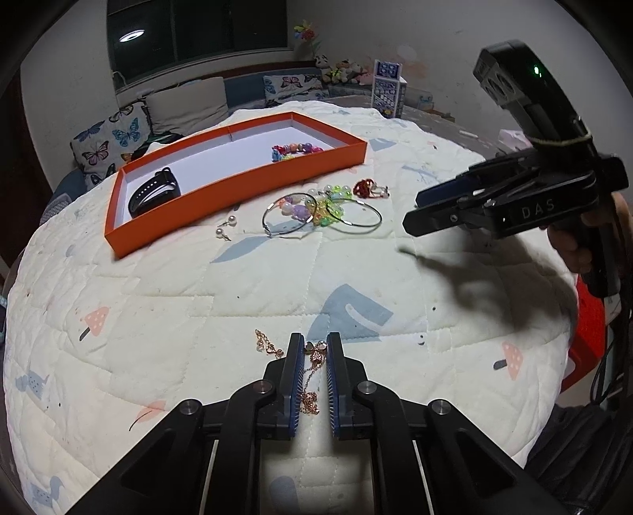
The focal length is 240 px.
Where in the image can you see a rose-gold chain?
(309,403)

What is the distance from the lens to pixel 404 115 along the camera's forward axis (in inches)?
19.84

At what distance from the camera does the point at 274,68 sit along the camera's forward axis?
171.0cm

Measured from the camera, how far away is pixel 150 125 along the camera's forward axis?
1175 mm

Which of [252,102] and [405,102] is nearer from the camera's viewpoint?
[405,102]

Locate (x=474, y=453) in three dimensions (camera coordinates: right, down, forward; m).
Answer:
(0.042, 0.047, 0.041)

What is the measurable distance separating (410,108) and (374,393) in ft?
2.585

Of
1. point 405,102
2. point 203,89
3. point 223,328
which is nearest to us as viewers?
point 223,328

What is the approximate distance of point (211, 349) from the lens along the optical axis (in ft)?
0.419

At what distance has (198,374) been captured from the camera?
0.117 metres

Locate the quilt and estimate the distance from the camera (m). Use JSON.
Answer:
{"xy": [197, 285], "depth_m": 0.156}

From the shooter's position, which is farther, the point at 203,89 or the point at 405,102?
the point at 405,102

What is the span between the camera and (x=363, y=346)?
13.0 centimetres

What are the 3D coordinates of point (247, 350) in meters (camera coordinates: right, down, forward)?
(-0.039, 0.042, 0.128)

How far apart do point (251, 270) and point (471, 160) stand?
0.372 metres

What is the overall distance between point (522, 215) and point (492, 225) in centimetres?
1.9

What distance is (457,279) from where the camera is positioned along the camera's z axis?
0.159 meters

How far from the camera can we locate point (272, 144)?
0.316 m

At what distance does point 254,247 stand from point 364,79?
230.6cm
